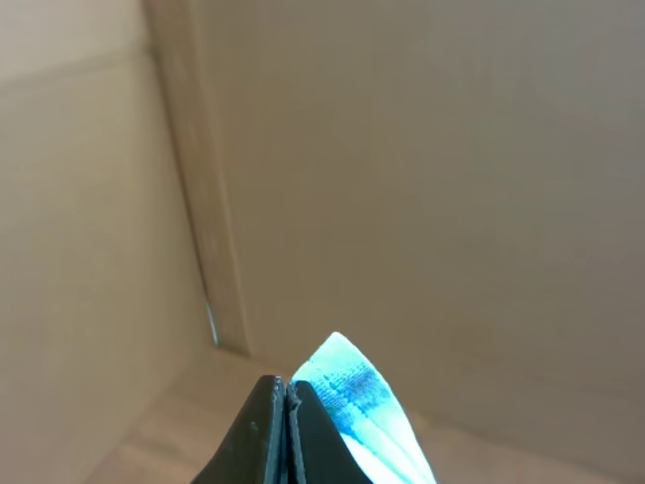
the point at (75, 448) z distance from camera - 679mm
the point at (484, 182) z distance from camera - 578mm
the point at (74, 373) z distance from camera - 646mm
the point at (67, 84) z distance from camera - 529mm
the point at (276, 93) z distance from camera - 612mm
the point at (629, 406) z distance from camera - 684mm
